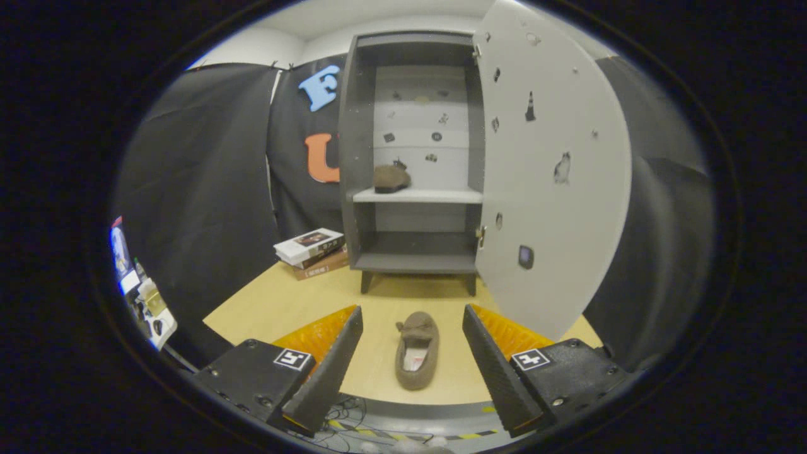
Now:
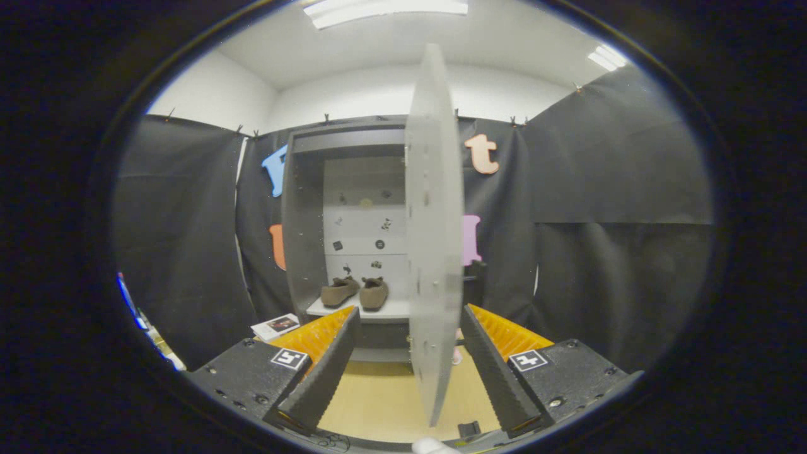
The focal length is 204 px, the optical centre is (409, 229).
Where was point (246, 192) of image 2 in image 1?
[280, 113]
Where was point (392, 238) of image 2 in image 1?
[450, 131]
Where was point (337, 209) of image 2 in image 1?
[390, 104]
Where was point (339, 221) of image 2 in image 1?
[392, 114]
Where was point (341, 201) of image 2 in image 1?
[395, 97]
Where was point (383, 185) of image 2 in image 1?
[440, 85]
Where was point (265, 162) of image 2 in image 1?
[302, 84]
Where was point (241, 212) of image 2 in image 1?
[270, 132]
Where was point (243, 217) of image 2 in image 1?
[272, 136]
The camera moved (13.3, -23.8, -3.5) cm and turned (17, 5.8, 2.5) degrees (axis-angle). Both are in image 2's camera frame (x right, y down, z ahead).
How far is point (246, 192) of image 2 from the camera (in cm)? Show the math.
Same point in image 1: (280, 113)
Lens distortion: too large to triangulate
Estimated depth ≈ 98.3 cm
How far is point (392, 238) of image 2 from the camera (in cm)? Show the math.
Same point in image 1: (450, 131)
Lens distortion: too large to triangulate
Estimated depth ≈ 77.9 cm
